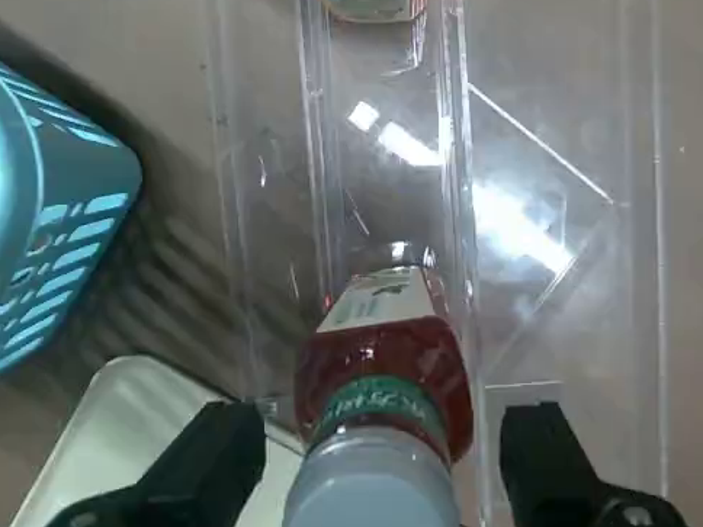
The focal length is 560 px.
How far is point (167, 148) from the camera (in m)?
0.386
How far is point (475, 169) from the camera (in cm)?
38.8
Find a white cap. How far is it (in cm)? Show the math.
Position in the image: (372, 508)
Edges: (286, 504), (455, 504)
Size in pixels = 455 − 286 = 169 px
Actual size ≈ 3.7 cm
Distance = focal length × actual size / size in pixels = 560 × 3.7 / 169 = 12.3 cm
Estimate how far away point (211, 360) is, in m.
0.401
